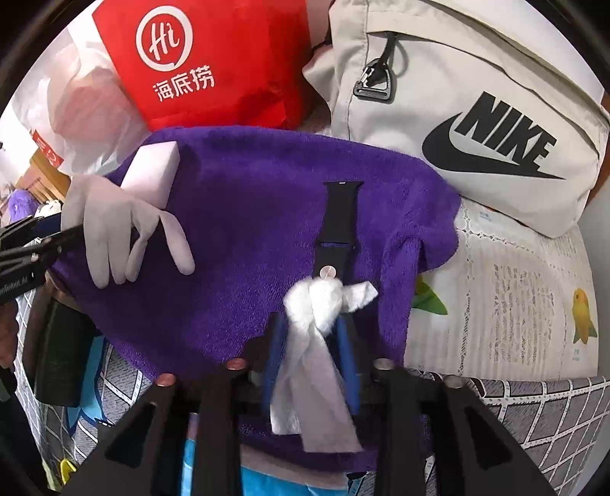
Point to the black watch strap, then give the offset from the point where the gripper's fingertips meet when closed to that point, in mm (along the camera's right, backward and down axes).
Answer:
[339,218], offset (21, -43, -67)

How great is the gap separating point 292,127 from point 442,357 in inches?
10.08

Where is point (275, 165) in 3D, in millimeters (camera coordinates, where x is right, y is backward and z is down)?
(-32, -202, -87)

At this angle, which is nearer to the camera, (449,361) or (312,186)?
(449,361)

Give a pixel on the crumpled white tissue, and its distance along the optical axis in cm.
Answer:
(317, 305), 11.9 cm

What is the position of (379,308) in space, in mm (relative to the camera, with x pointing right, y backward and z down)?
(38, -123, 27)

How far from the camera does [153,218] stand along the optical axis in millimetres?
155

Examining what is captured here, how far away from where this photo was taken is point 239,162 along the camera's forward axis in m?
0.211

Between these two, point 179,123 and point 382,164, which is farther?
point 179,123

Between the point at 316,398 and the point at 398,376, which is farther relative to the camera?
the point at 316,398

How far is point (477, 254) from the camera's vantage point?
0.153 m

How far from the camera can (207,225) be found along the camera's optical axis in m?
0.183

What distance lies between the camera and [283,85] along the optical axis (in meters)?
0.180

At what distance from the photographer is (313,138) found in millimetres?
178

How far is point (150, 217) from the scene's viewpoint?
0.502 feet

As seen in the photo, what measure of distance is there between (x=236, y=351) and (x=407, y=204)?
5.69 inches

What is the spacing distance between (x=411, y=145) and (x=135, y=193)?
24.7 centimetres

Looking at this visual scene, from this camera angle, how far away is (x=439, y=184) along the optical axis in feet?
0.489
